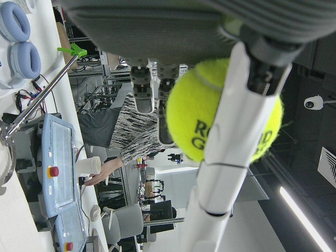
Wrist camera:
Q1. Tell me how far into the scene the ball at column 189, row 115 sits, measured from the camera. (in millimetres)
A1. approximately 99 millimetres

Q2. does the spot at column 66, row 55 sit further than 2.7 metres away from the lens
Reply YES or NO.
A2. NO

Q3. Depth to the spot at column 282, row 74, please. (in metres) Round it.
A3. approximately 0.07 metres

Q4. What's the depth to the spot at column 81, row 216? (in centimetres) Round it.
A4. approximately 108 centimetres

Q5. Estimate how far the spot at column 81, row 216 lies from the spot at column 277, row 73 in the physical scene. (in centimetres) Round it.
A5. approximately 118 centimetres

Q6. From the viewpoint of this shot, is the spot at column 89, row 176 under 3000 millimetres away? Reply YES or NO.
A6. YES

